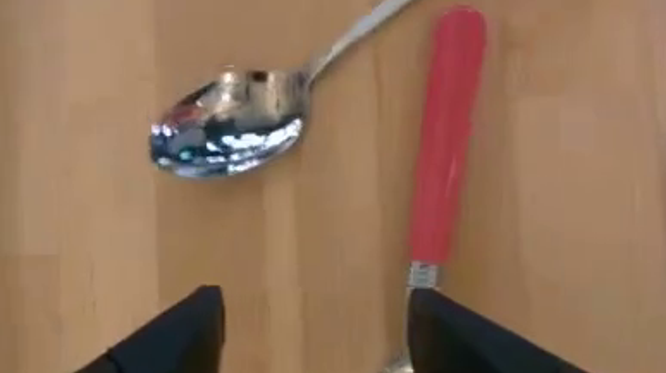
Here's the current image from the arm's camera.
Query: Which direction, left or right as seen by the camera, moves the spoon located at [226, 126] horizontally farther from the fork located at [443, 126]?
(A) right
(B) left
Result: B
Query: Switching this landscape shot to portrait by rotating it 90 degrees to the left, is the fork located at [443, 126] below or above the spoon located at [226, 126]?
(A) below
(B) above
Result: B
